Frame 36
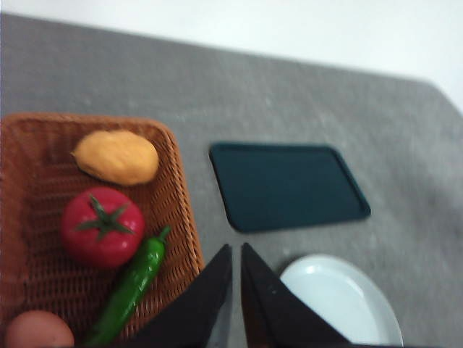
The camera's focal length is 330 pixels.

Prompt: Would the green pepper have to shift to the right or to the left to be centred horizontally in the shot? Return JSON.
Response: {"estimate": "right"}

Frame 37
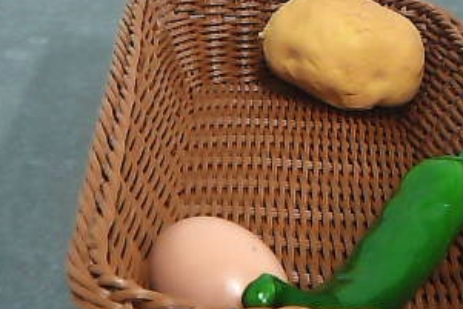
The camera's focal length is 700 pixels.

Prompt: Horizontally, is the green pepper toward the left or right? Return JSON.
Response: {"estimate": "right"}

